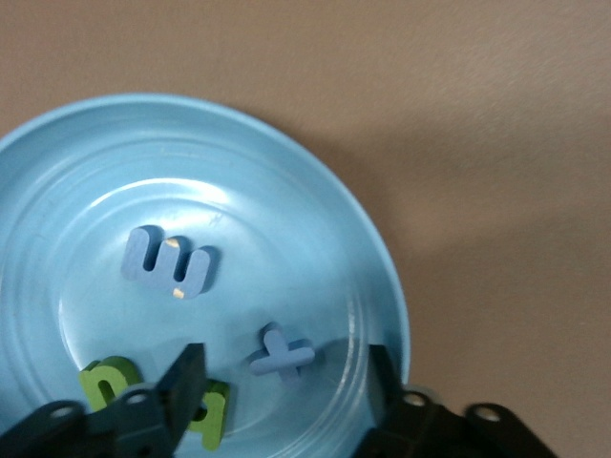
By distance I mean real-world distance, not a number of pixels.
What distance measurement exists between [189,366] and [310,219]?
7.3 cm

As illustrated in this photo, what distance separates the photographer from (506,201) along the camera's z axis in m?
0.159

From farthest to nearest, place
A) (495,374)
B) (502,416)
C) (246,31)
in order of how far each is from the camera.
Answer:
(495,374)
(246,31)
(502,416)

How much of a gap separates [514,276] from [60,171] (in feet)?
0.657

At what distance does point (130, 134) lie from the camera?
0.147m

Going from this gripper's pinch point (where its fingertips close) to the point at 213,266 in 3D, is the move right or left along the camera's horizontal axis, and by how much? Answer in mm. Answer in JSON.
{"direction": "left", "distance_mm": 31}

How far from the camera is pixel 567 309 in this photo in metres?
0.166

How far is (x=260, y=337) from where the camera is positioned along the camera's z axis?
16.7cm

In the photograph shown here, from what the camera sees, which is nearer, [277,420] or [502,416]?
[502,416]

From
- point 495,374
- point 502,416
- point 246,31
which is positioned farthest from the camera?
point 495,374

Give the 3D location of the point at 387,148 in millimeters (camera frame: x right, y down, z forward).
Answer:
(33, -36, 157)

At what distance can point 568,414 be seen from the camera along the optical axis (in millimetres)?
174

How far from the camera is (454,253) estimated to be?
16.3cm

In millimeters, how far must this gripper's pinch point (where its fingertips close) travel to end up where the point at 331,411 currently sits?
28

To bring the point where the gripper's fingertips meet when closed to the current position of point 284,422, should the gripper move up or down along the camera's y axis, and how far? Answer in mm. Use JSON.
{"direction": "down", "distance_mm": 26}

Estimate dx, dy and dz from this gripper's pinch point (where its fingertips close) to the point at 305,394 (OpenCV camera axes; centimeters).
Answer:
(0.9, 1.2, 0.5)

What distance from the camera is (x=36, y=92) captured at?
6.30 inches

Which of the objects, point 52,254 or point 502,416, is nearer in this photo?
point 502,416

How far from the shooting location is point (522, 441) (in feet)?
0.303

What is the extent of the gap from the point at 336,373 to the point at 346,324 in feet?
0.077

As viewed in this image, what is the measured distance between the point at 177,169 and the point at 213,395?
10.0cm

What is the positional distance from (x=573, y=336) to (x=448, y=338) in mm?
57

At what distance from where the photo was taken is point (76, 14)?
0.505 ft

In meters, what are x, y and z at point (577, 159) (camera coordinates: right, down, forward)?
(0.113, -0.031, 0.155)

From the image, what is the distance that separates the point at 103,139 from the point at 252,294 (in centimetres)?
8.8

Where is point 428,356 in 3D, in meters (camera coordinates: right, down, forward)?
(0.056, 0.058, 0.172)

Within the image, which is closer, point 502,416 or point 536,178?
point 502,416
